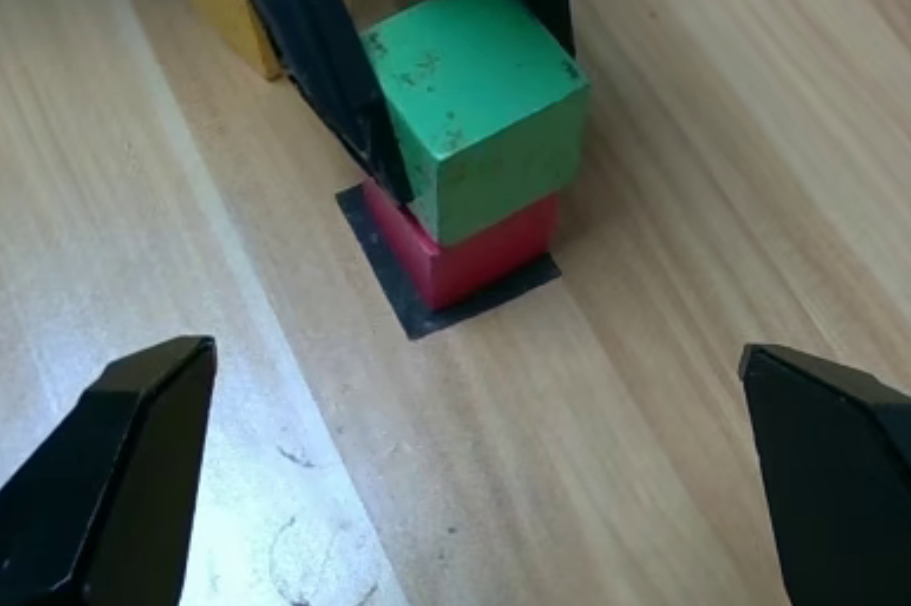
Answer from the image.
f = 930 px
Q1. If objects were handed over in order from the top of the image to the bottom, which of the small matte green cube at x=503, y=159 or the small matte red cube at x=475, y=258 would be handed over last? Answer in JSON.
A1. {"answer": "the small matte red cube"}

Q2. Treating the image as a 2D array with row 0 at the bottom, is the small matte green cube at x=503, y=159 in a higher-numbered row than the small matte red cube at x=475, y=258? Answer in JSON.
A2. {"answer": "yes"}

